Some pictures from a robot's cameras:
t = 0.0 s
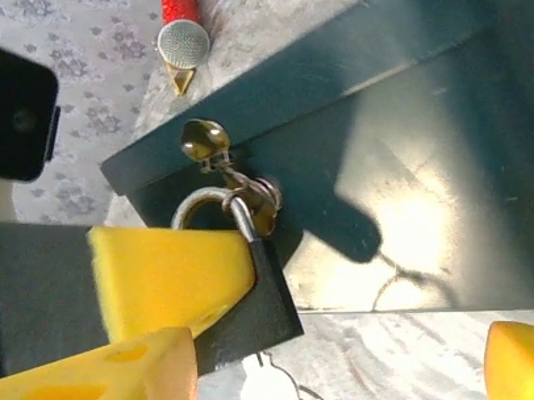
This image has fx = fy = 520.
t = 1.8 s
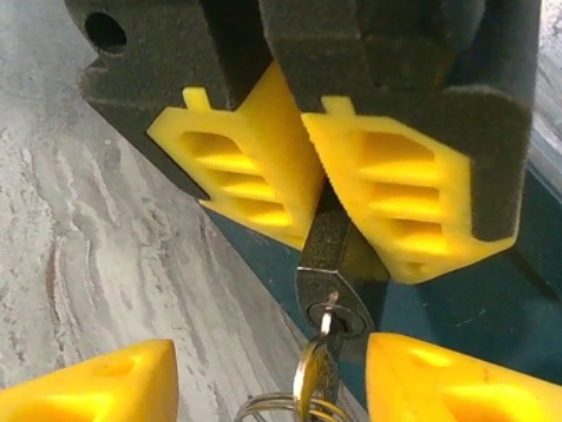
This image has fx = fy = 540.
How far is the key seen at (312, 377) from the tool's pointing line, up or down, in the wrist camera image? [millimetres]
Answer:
3 down
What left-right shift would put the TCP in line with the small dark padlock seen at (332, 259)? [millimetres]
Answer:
10 right
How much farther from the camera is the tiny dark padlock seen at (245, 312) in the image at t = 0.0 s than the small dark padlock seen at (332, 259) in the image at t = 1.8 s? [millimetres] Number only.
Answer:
47
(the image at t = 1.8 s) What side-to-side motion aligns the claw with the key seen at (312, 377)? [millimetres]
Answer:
7 right
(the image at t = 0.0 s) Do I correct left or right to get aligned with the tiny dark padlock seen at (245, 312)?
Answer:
left
